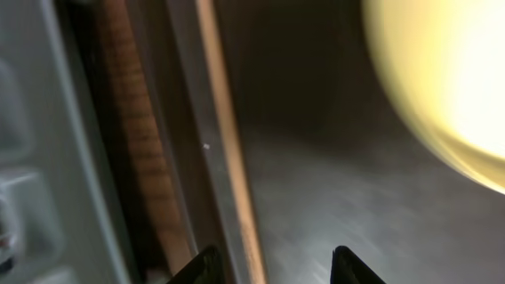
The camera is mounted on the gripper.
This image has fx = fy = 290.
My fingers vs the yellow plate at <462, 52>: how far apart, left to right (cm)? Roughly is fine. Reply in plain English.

The side offset from the fingertips to the yellow plate at <462, 52> works out to 8 centimetres to the right.

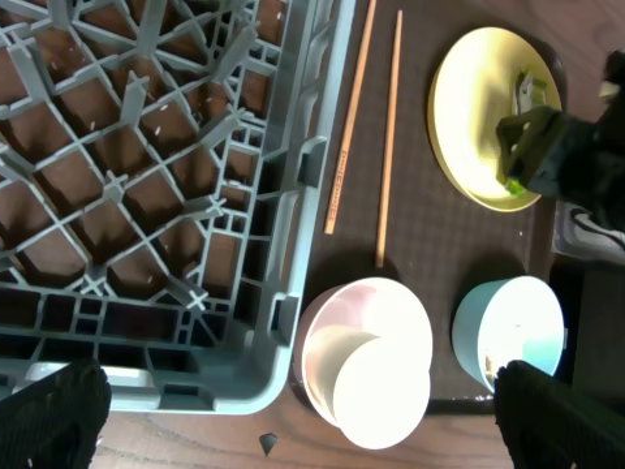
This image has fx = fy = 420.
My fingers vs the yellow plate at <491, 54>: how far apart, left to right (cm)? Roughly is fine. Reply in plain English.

The side offset from the fingertips to the yellow plate at <491, 54> works out to 20 centimetres to the right.

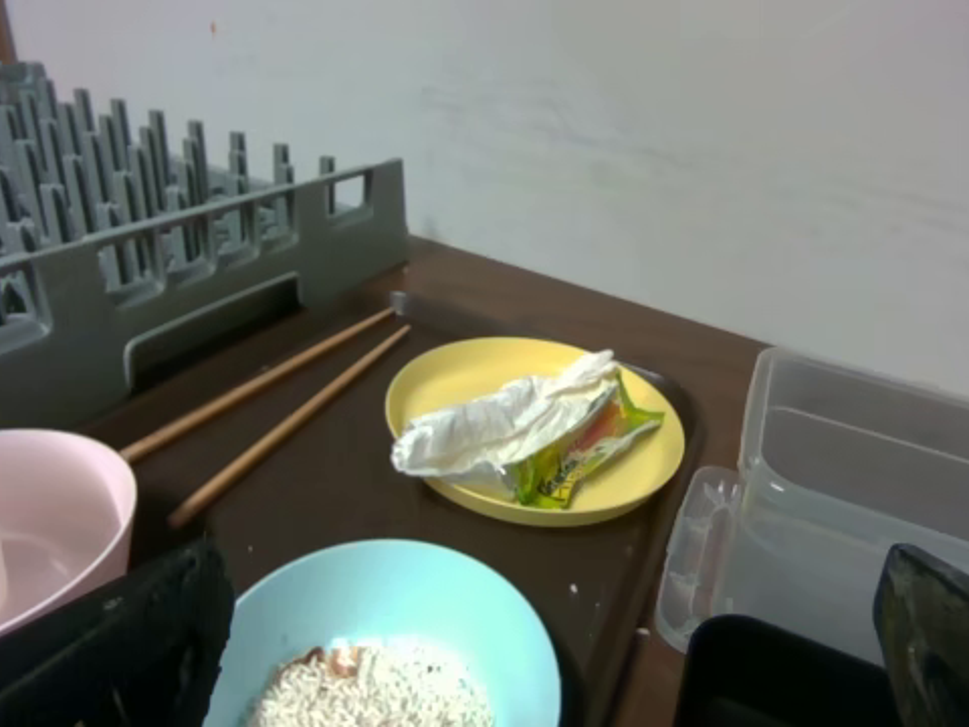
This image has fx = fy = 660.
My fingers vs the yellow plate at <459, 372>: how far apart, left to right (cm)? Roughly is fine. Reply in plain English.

The side offset from the fingertips to the yellow plate at <459, 372> works out to 6 centimetres to the left.

